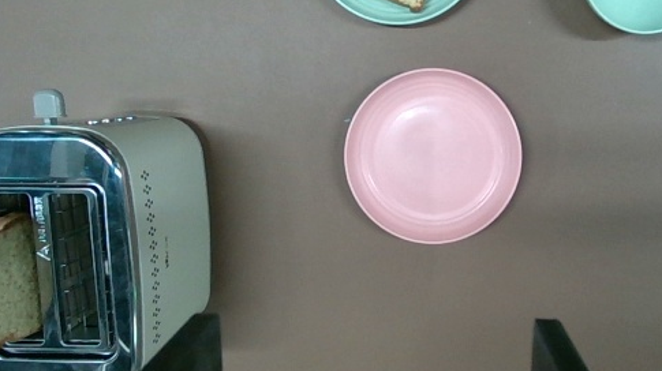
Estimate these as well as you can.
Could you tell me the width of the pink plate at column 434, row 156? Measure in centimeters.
approximately 20.2 centimeters
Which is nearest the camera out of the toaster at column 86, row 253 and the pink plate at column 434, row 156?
the toaster
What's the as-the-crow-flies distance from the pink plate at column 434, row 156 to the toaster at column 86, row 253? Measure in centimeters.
approximately 36.2 centimeters
